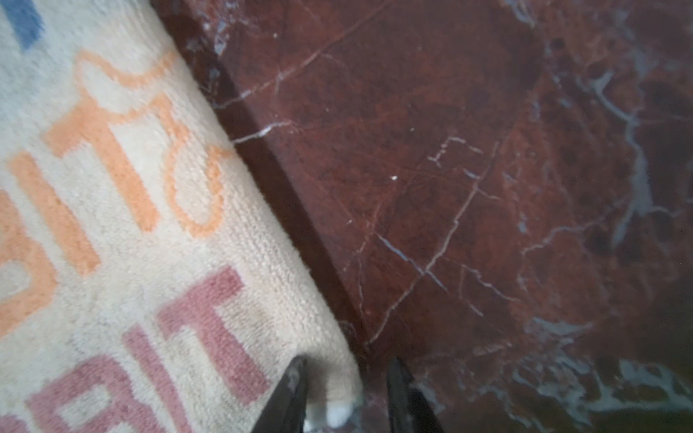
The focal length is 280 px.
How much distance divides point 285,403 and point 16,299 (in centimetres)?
9.7

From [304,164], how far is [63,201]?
0.250ft

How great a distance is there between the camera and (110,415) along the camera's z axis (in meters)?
0.097

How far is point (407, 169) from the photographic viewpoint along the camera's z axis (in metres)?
0.093

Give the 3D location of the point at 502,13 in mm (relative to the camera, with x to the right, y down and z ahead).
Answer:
(48, -59, 86)

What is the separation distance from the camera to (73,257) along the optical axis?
90mm

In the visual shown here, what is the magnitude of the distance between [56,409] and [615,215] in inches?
7.79

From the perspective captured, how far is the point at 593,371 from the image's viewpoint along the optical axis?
0.100 meters

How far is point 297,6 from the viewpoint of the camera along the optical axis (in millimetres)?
87

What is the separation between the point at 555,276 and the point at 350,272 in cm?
6.9

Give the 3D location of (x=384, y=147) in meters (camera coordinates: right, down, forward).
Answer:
(0.012, -0.021, 0.092)

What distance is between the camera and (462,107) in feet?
0.296

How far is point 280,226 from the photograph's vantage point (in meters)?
0.096

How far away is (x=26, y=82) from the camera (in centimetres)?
8.3

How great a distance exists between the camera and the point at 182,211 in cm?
8.7

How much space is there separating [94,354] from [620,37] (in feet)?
0.636

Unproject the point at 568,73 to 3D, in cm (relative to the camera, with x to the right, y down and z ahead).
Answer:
(6.9, -4.2, 8.8)

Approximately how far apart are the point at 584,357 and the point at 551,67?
9.2cm
